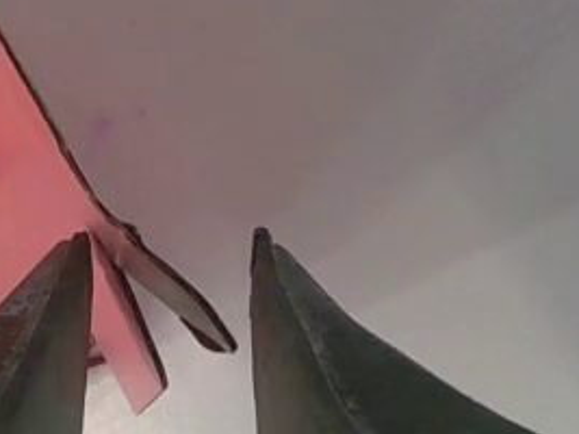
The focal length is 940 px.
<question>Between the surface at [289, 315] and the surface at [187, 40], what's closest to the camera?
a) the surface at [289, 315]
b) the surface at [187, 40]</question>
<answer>a</answer>
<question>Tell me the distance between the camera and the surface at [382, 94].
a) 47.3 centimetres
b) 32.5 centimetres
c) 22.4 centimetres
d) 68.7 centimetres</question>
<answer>c</answer>
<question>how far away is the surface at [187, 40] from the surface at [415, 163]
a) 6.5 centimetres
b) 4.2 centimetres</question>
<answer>a</answer>
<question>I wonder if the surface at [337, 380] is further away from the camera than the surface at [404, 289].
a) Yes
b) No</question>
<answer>b</answer>
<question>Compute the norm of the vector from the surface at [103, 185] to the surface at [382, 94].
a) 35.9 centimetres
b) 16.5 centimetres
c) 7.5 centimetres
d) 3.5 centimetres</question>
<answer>c</answer>
